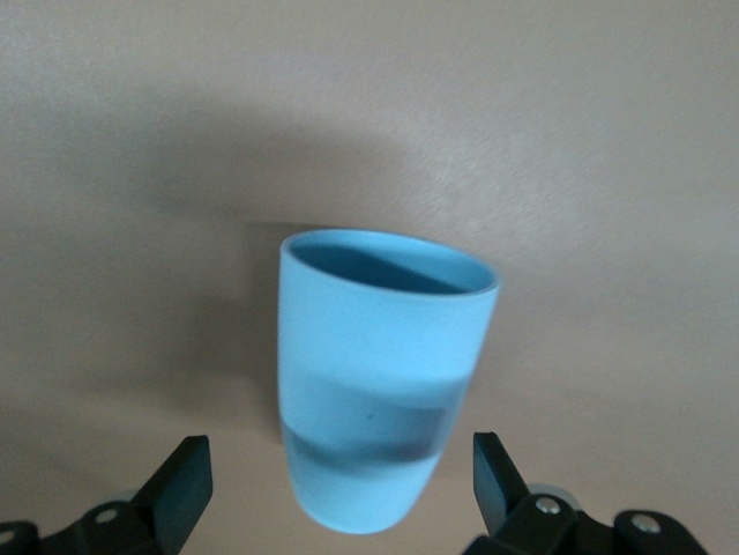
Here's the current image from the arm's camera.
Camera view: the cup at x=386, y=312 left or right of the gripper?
right
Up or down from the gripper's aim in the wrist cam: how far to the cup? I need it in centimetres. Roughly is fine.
up 5
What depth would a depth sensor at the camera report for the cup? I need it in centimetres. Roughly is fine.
14
